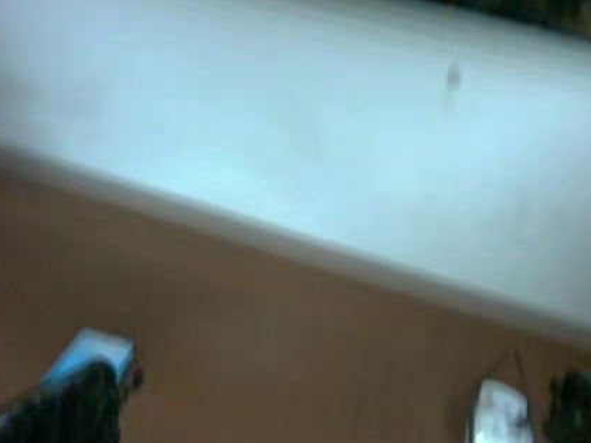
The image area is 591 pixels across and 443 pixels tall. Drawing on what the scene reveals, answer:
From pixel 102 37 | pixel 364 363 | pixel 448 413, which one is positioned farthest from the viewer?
pixel 102 37

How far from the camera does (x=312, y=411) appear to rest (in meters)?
0.57

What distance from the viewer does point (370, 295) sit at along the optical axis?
0.73m

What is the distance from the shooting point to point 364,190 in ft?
2.22

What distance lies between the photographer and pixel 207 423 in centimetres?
55.1

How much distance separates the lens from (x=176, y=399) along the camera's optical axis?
1.870ft

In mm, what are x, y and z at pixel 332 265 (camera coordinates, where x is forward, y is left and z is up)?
(778, -64, -74)

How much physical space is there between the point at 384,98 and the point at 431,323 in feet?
1.15

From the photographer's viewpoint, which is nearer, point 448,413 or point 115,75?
point 448,413

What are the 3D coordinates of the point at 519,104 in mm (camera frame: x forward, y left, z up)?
(531, -272, 143)

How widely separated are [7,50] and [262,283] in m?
0.53

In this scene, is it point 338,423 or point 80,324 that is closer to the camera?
point 338,423

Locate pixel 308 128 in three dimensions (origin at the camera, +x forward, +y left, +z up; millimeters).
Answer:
(649, -20, 132)

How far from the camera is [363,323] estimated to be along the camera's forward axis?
2.250 feet

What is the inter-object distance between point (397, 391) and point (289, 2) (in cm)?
51.6

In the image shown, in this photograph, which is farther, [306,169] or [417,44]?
[306,169]

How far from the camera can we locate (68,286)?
0.69m

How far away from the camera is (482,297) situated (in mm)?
721

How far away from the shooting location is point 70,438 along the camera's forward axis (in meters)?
0.08

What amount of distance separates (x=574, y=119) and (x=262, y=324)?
1.611 feet

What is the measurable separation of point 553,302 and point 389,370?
289 millimetres

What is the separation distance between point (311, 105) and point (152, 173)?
32.1cm

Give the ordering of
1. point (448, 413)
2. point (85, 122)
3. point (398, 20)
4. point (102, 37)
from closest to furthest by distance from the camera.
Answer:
point (398, 20) < point (448, 413) < point (102, 37) < point (85, 122)
